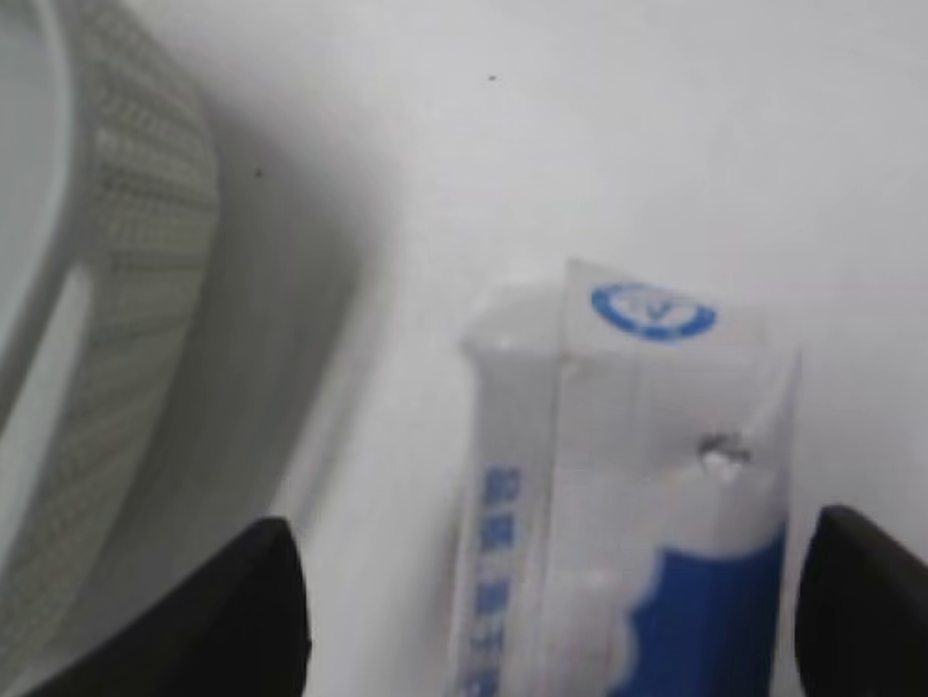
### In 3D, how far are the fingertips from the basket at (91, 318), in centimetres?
7.3

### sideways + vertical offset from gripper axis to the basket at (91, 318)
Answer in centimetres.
left by 6.2, up by 3.1

